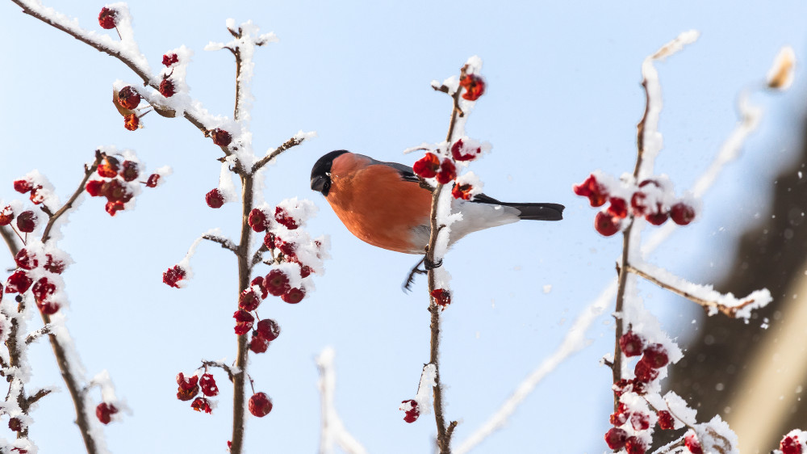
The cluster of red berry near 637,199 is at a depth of 51 cm.
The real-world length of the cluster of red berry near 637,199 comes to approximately 7 cm.
